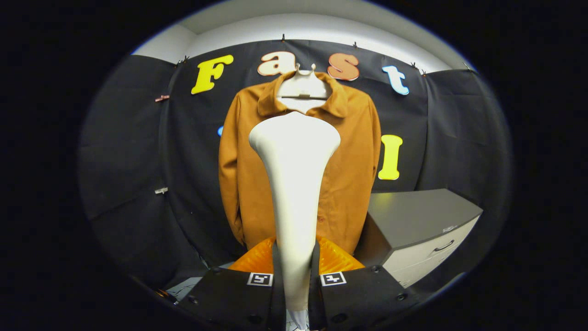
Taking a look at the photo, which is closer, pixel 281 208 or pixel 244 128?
pixel 281 208

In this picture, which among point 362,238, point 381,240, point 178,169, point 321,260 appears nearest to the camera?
point 321,260

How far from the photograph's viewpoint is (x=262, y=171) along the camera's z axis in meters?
0.370

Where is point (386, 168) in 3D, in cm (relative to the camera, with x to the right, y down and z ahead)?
(54.2, -2.6, 81.1)

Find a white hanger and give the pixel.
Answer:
[303, 89]

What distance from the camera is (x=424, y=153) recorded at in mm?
786

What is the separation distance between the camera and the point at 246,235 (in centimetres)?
39.9

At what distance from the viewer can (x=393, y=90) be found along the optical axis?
0.679 metres

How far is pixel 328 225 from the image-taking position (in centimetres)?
39.1

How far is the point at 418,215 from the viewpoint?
1.035ft

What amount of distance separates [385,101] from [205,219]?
1460 millimetres

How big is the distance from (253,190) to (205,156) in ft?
1.866

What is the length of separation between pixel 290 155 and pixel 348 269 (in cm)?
10.4

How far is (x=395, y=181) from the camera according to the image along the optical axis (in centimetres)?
83.6

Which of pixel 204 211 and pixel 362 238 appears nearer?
pixel 362 238

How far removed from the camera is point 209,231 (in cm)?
87.2

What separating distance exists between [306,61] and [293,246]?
38.66 inches

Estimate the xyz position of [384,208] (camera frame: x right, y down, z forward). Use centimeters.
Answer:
(25.8, 12.7, 38.3)
